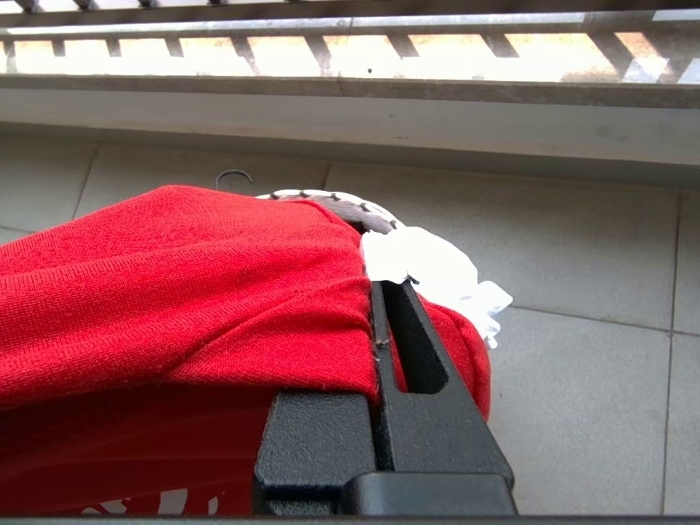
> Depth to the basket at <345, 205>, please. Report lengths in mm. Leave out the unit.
561
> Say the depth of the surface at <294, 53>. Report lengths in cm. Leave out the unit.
72.0
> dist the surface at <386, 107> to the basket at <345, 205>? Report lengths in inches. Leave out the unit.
10.9
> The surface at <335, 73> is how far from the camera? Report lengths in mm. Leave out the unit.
693
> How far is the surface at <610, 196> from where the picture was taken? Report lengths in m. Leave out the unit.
0.847
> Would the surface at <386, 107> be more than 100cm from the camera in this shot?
nope
